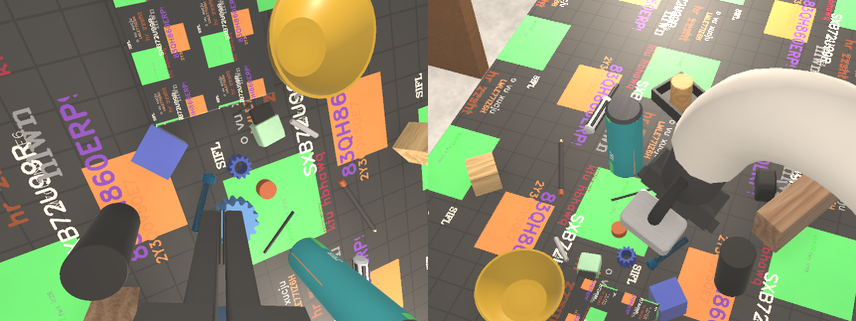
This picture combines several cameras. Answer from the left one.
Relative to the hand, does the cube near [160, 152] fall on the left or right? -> Left
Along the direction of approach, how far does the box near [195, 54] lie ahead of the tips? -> 7.8 cm
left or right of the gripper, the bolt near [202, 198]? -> Left
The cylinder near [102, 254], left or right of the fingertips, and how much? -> Left: 8.7 cm
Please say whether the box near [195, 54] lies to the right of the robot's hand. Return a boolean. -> False
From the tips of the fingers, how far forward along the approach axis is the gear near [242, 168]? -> 13.7 cm
